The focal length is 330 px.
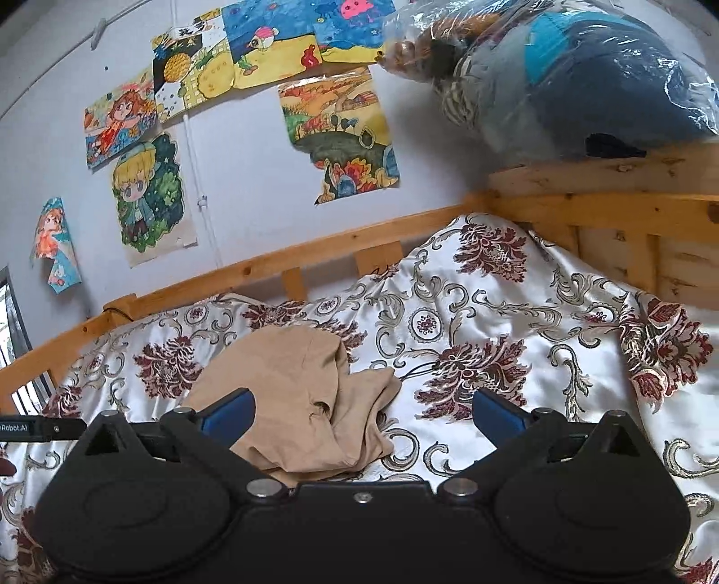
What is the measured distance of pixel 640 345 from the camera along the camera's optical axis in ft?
0.73

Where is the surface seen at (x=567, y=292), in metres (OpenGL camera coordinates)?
(0.326, 0.028, -0.469)

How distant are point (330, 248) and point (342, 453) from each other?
0.59m

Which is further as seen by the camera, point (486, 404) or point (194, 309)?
point (194, 309)

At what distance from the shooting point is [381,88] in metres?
0.77

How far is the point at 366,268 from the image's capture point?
83.0cm

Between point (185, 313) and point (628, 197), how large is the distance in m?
0.91

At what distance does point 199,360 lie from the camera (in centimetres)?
64.6

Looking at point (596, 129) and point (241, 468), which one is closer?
point (241, 468)

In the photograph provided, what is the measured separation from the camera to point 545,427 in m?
0.08

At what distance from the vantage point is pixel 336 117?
785mm

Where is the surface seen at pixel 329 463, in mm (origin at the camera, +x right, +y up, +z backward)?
(-32, -142, -286)

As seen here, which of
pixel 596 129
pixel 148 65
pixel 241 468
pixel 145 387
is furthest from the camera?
pixel 148 65

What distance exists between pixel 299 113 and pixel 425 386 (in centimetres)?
75.3

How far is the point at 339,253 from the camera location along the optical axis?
2.670ft

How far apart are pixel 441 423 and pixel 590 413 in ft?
0.54

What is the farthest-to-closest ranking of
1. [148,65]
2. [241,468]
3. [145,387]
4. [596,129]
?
[148,65] > [145,387] > [596,129] > [241,468]

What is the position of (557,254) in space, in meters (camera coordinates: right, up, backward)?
(0.332, 0.094, -0.506)

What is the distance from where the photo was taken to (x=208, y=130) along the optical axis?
760 millimetres

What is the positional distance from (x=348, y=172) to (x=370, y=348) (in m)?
0.50

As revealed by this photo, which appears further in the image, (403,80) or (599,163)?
(403,80)

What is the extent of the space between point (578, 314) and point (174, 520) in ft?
1.57

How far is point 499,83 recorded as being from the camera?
1.448ft
